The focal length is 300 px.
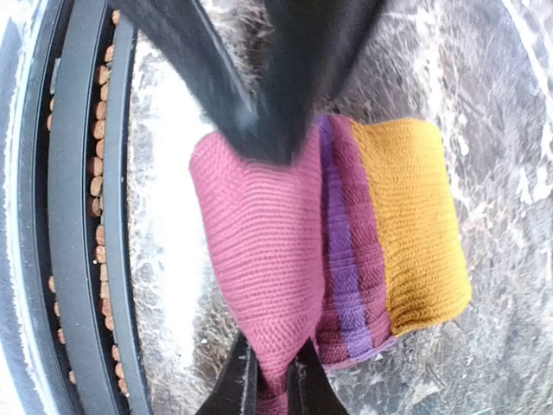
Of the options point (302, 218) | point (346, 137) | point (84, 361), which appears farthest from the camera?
point (84, 361)

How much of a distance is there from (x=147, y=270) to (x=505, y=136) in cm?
15.6

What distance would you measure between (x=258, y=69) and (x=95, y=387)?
156mm

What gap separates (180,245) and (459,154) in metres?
0.110

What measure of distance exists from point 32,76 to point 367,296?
0.508 feet

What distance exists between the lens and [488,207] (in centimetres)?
10.0

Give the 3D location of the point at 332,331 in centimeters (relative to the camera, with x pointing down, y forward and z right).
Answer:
(3.8, 8.5, 2.0)

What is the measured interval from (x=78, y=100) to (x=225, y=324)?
0.102m

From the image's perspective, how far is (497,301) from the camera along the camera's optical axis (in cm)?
10.6

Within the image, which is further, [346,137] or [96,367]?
[96,367]

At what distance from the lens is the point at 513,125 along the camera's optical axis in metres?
0.096

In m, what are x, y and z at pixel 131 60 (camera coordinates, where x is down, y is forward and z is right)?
(-0.054, 0.091, -0.049)

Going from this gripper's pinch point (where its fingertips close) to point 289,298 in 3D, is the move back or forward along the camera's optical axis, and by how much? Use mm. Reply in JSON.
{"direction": "back", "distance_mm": 18}

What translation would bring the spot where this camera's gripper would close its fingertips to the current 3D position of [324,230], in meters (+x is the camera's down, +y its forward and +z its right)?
(-0.024, 0.004, 0.015)

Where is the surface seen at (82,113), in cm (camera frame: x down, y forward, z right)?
(-3.6, 9.3, -7.0)

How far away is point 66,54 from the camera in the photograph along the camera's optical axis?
89 mm

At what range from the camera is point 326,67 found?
45 mm

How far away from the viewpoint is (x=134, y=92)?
9.3 cm

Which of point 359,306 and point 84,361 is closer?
point 359,306

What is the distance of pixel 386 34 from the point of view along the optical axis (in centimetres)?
9.1

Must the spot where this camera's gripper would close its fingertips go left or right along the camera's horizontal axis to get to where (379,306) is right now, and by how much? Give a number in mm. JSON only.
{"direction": "right", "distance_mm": 35}

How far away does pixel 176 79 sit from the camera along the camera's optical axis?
9.2 centimetres

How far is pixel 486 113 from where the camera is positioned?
0.313 feet

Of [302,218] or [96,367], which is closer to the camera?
[302,218]

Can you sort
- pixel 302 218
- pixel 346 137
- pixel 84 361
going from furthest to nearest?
1. pixel 84 361
2. pixel 346 137
3. pixel 302 218

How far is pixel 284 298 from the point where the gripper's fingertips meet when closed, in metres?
0.021

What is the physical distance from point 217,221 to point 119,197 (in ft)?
0.169
